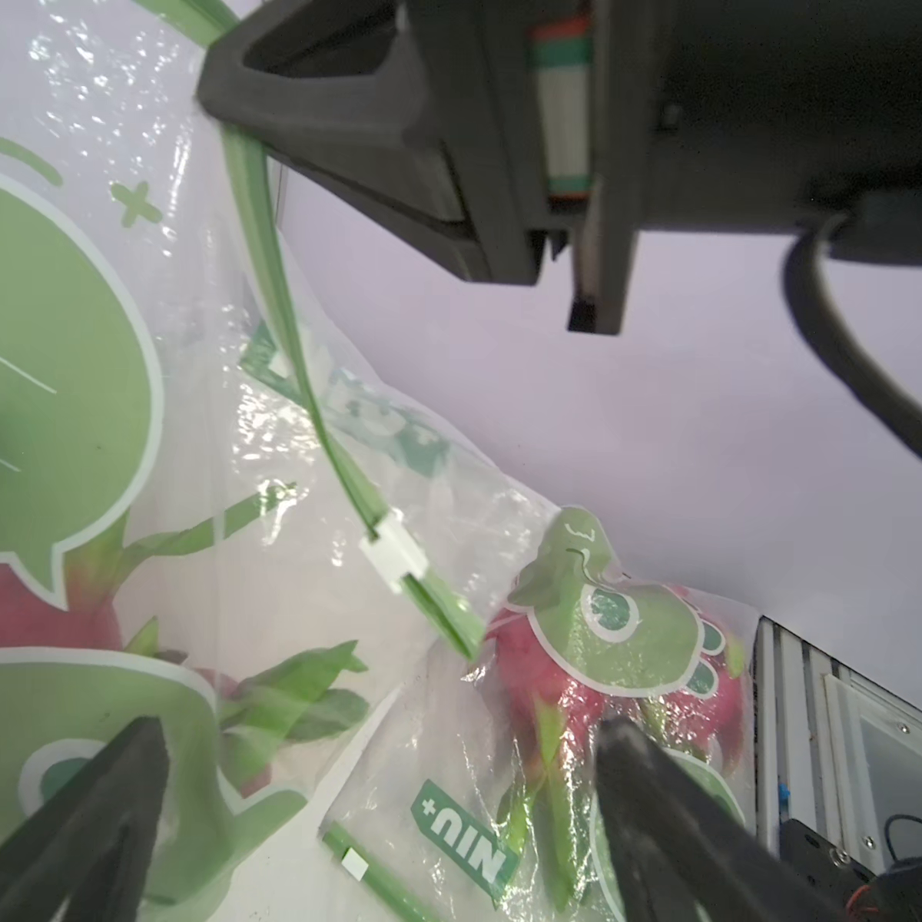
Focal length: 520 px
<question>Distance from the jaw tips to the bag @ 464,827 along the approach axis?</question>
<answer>124 mm in the pointing direction.</answer>
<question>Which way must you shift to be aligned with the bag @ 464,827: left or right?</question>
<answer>I'm going with right.</answer>
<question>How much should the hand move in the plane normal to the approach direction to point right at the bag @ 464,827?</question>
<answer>Shift 47 mm right and 247 mm down.</answer>
